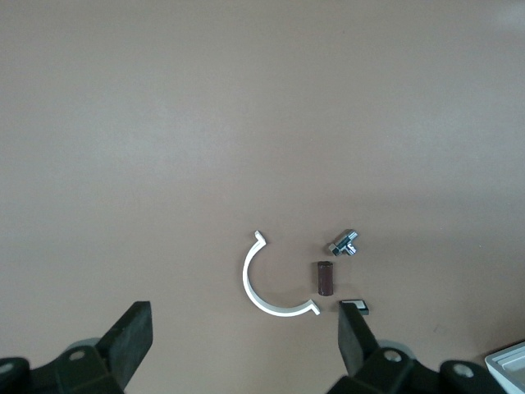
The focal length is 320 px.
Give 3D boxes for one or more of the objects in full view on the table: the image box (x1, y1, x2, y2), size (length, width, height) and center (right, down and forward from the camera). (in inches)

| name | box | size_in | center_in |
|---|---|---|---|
| white curved plastic part | [243, 231, 321, 317] | [7.8, 3.7, 0.8] | [0.6, 6.7, 24.4] |

